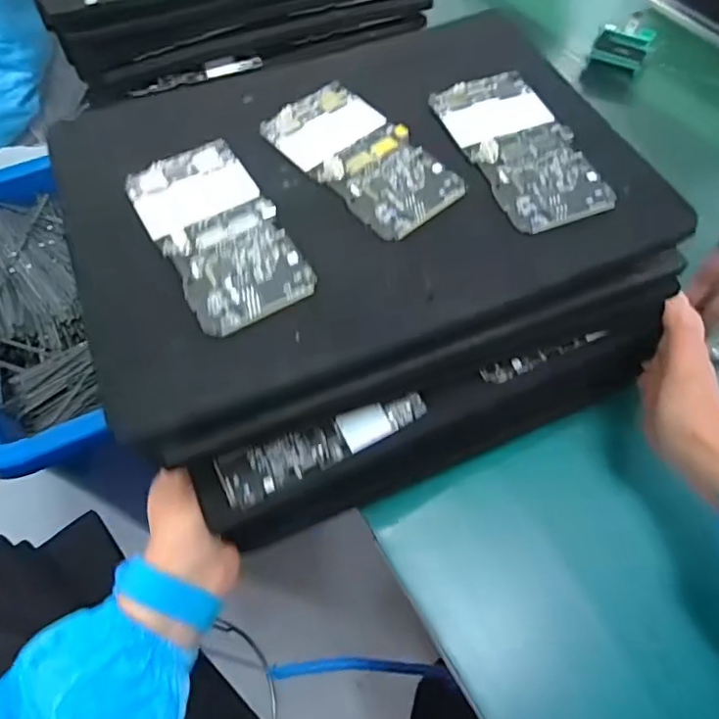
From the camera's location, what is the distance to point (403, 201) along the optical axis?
332mm

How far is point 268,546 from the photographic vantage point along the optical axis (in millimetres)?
1047

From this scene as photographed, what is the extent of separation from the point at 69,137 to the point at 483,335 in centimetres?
28.9

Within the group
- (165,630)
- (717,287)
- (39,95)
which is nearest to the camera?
(165,630)

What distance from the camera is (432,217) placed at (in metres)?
0.328

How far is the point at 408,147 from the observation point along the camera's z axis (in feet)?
1.167

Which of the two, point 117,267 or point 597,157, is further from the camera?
point 597,157

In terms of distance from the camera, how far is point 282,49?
58.0cm

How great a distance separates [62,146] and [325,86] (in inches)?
6.90

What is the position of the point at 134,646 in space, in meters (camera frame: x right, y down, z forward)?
(-0.124, 0.159, 0.311)

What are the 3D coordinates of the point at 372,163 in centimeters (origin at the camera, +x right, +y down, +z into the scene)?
(0.8, -12.2, 34.8)

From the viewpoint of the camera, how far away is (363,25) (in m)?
0.596

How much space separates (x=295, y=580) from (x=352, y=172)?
0.872 metres

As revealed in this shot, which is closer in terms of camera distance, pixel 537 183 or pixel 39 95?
pixel 537 183

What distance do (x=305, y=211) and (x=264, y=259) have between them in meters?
0.042

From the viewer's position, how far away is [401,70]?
39.6 cm

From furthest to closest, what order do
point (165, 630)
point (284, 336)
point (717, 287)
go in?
point (717, 287), point (165, 630), point (284, 336)

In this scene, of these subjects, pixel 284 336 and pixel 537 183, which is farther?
pixel 537 183

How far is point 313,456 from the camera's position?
1.121 feet

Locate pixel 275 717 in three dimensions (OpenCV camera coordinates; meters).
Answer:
(-0.142, 0.606, 0.953)

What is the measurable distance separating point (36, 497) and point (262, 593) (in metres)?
0.623

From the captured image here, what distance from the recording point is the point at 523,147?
35.1 centimetres

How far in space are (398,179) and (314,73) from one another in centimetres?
12.8
